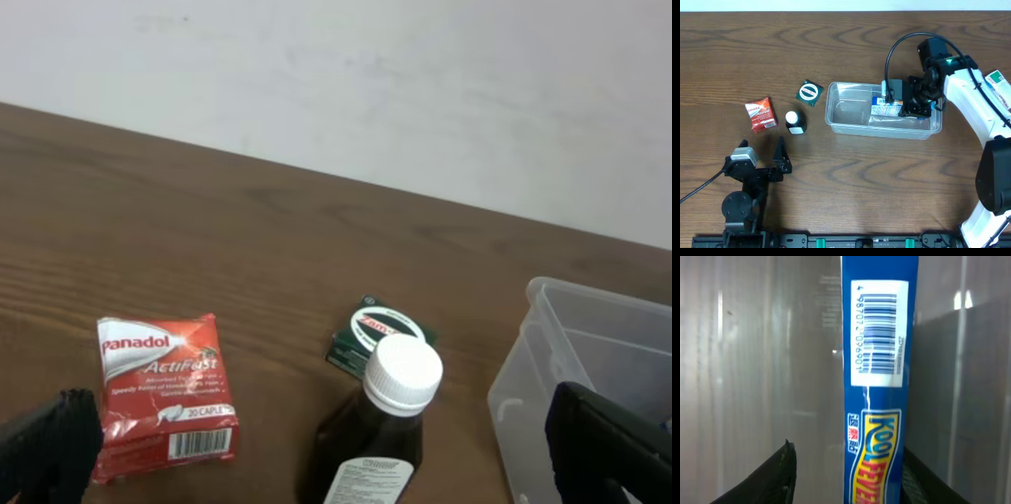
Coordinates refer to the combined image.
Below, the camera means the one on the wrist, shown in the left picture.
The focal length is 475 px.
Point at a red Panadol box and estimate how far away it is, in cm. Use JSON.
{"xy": [165, 388], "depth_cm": 24.7}
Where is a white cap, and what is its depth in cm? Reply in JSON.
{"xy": [404, 370], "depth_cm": 19.3}
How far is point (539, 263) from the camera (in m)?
0.545
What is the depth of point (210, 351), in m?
0.275
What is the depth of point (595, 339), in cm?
30.4
